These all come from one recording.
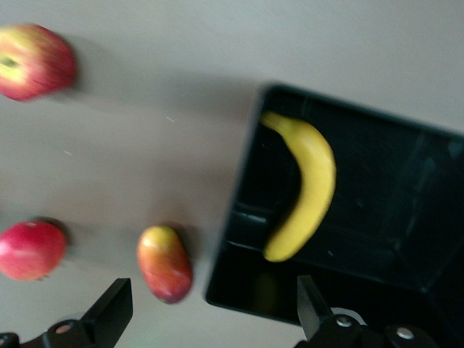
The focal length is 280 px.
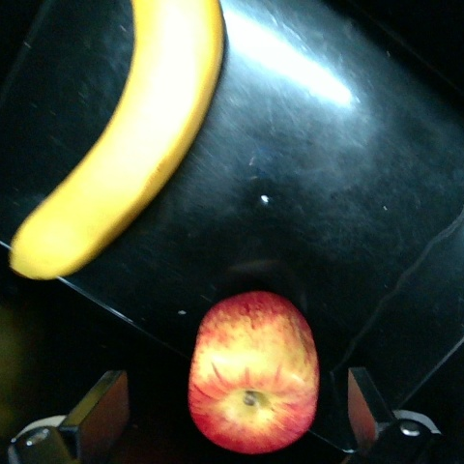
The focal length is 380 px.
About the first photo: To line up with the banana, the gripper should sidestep right.
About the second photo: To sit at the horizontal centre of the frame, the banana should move right.
